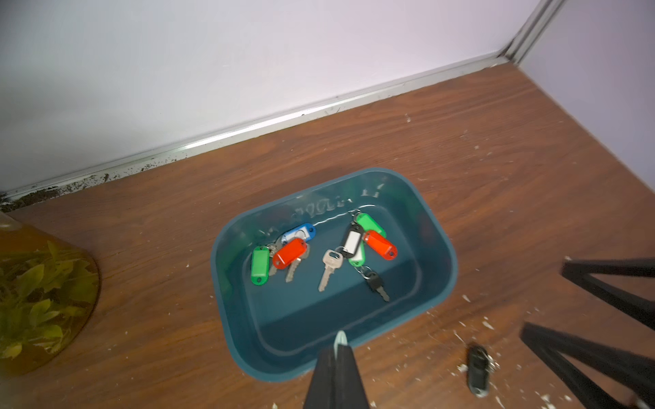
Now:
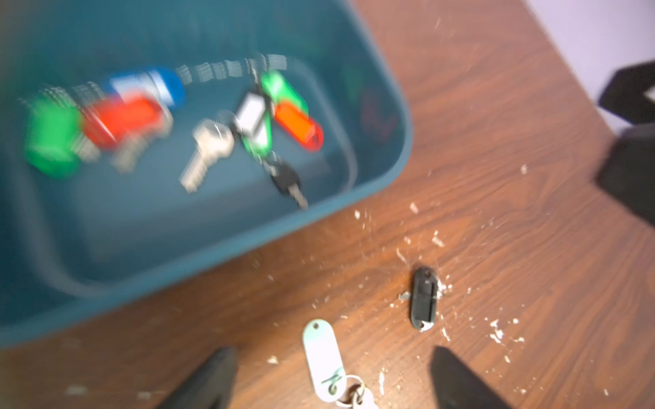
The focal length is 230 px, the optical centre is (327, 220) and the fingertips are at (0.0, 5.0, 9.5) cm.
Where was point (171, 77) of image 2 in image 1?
[310, 227]
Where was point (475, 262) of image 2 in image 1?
[523, 343]
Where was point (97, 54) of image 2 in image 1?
[281, 226]
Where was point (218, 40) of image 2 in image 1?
[335, 205]
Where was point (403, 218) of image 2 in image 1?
[457, 306]
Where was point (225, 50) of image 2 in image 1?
[337, 207]
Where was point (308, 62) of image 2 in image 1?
[385, 205]
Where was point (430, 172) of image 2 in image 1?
[477, 269]
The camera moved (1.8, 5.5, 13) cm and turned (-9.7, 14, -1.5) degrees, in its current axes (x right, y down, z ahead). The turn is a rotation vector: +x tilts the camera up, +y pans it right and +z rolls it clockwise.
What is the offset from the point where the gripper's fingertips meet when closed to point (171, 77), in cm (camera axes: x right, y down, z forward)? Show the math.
Match in image 1: (310, 227)
Lens distortion: small, but non-square pixels can throw off triangulation
Estimated depth ~ 17.6 cm
Right of the camera ~ -12.0 cm
Down from the camera ~ -10.3 cm
Offset = (right, down, depth) - fingertips = (-12.0, -10.3, 17.6) - (0.0, 5.0, 9.5) = (-12.0, -15.3, 8.1) cm
Between the fingers? no
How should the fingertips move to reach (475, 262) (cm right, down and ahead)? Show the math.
Match in image 1: (523, 343)
Lens distortion: small
Corrected for the turn = (523, 343) rotated by (9.7, -14, 1.5) degrees = (431, 286)
Parallax in x = 431 - 475 = -44 px
Pixels from centre = 431 - 327 = 104 px
Depth = (focal length * move right - pixels from centre * move ahead) / parallax = (230 * 1.8 - 104 * 13) / (-44) = (414 - 1352) / (-44) = -938 / (-44) = 21.3 cm
Right of the camera ~ 13.7 cm
Down from the camera ~ 3.6 cm
Offset = (right, down, depth) - fingertips = (13.7, 3.6, 21.3) - (0.0, 5.0, 9.5) = (13.7, -1.4, 11.8) cm
Between the fingers? no
